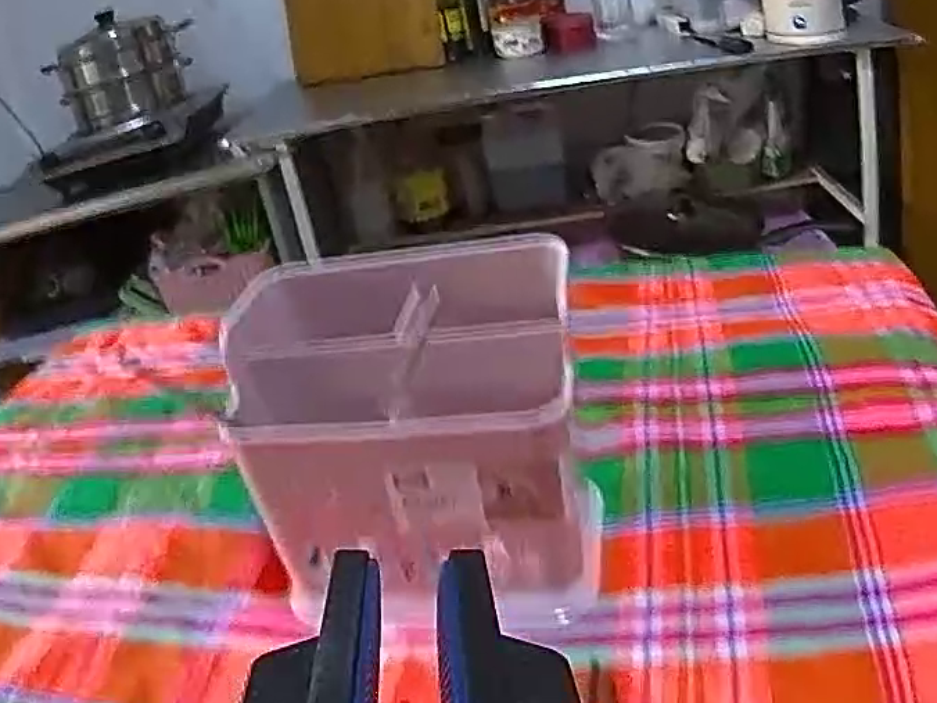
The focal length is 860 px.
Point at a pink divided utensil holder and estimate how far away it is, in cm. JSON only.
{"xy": [402, 393], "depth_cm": 37.2}
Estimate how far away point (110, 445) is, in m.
0.577
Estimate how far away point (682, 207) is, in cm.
150.9
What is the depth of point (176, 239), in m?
1.529
